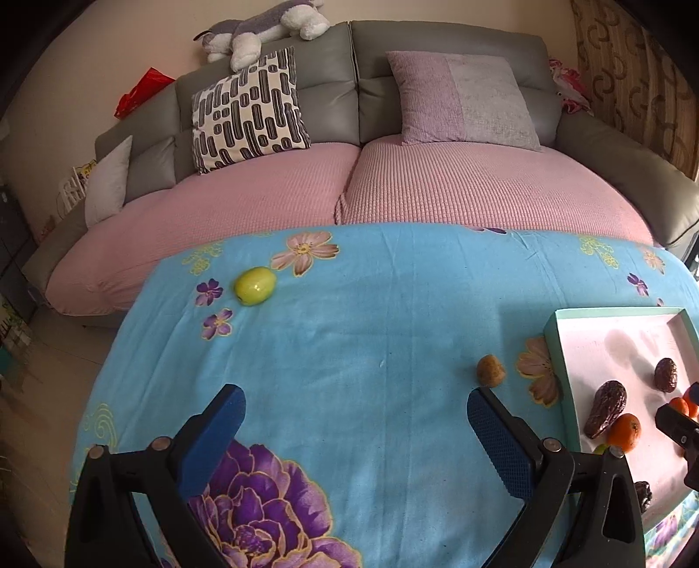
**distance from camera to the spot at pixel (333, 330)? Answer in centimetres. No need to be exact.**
26 cm.

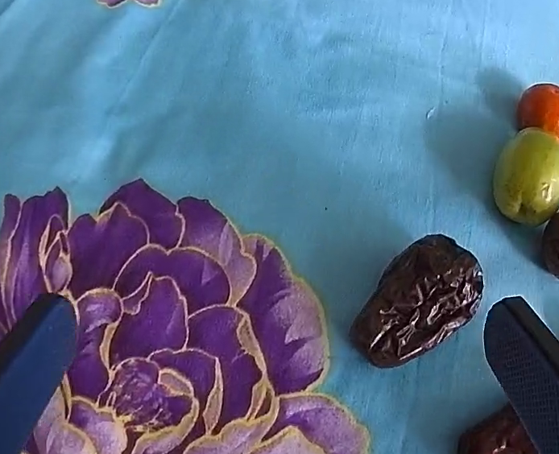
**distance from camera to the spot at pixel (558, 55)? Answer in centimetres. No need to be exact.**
27 cm.

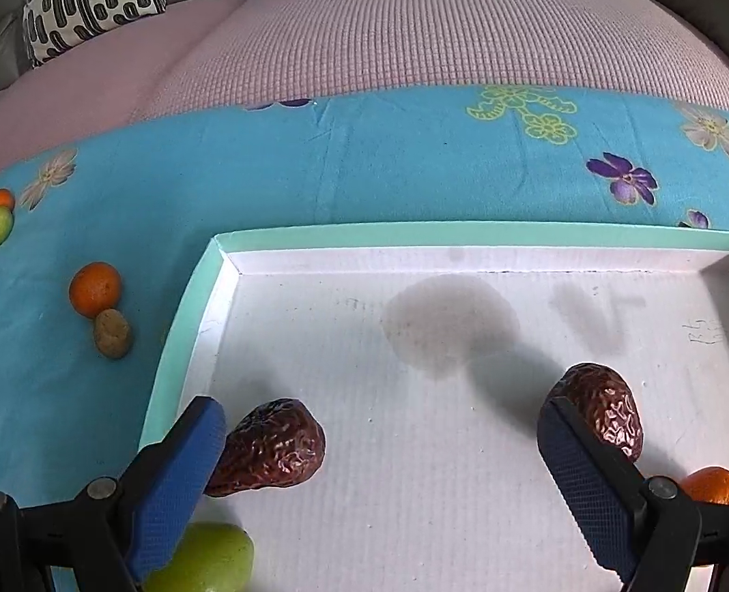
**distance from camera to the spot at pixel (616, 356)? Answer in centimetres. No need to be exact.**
16 cm.

